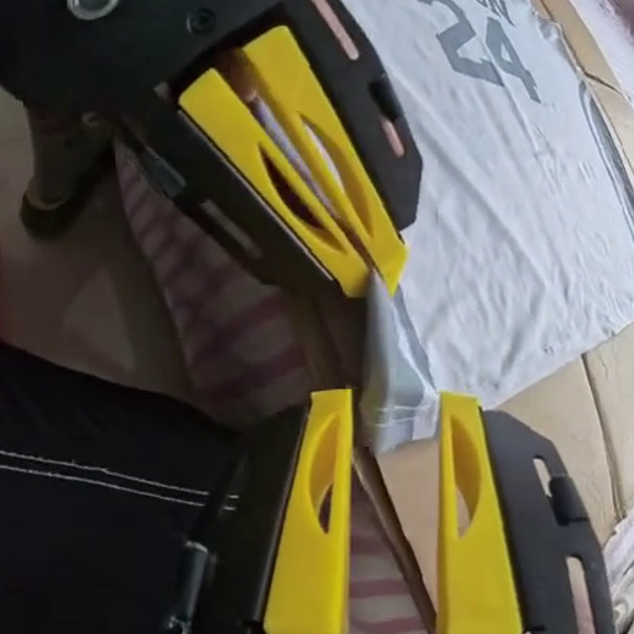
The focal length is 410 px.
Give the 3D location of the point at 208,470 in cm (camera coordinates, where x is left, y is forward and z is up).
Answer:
(6.5, 22.2, -8.6)

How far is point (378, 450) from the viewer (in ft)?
0.859

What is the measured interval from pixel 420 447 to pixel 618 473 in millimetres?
347

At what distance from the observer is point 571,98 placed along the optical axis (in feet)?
2.016

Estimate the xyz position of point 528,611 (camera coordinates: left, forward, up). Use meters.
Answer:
(-0.034, 0.048, -0.047)

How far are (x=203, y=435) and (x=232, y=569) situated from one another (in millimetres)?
192

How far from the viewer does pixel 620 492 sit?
39.5 cm

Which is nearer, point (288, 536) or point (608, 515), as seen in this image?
point (288, 536)

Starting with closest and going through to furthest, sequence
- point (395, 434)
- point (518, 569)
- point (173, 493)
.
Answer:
point (518, 569), point (173, 493), point (395, 434)

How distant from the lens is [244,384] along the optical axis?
0.310m

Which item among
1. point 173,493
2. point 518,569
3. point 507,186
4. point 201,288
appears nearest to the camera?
point 518,569

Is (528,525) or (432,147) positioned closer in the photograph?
(528,525)

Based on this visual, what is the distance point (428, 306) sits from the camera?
31.2 centimetres

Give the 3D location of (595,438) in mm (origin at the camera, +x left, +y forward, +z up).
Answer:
(-329, 390, -134)

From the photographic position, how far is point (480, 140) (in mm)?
411

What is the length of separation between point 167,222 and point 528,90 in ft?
1.745

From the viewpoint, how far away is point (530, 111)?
0.501 metres

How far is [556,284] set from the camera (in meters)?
0.409

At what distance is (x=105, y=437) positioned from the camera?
0.665 ft

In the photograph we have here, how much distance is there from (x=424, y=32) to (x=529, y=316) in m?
0.364

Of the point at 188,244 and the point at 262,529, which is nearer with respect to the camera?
the point at 262,529

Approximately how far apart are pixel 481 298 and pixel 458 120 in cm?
20.8

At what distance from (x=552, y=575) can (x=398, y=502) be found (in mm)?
226
